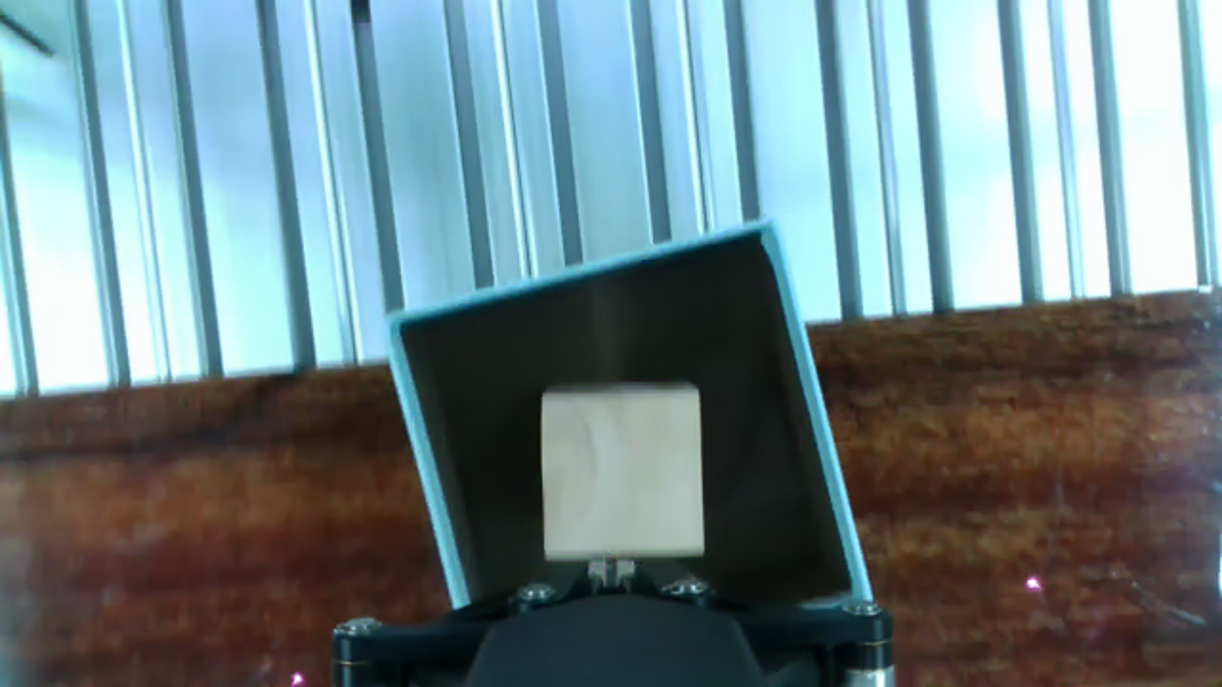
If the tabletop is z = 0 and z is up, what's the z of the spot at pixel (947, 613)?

0.0 centimeters.

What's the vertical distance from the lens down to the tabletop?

38.3 centimeters.

